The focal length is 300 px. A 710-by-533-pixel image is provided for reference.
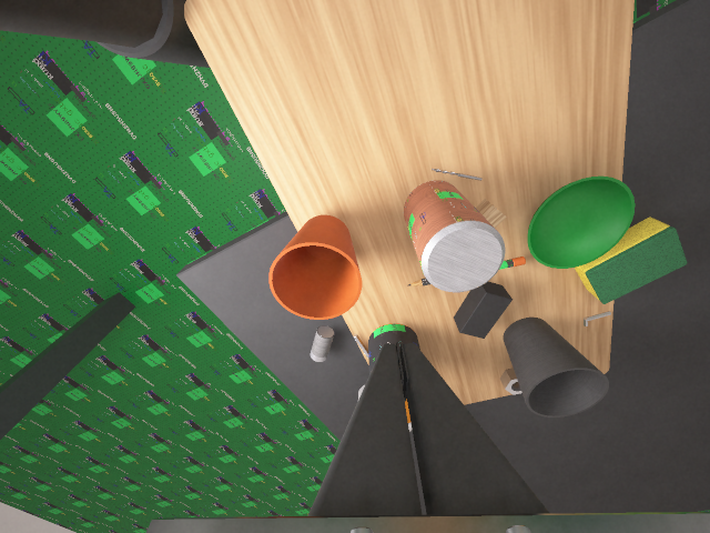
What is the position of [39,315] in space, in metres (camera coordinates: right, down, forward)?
(-1.682, 0.263, 1.586)

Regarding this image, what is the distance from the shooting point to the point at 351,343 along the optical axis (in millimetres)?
453

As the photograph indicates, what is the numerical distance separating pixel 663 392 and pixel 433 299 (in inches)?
18.08

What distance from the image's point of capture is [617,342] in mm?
446

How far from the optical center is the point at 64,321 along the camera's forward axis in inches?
63.14

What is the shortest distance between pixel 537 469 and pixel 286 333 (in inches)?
24.71

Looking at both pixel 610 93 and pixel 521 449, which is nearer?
pixel 610 93

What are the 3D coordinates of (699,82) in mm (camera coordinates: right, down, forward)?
(320, -170, 276)

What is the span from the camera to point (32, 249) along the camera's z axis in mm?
1377

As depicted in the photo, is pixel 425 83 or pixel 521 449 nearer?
pixel 425 83

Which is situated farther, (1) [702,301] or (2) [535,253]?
(1) [702,301]

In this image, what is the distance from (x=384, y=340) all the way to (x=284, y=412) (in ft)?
6.223

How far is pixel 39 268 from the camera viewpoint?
1.430 metres

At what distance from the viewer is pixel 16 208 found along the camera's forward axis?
127.4cm

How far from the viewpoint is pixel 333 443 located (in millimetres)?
2191

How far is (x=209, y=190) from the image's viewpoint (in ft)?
4.018

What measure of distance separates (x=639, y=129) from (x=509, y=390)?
379mm
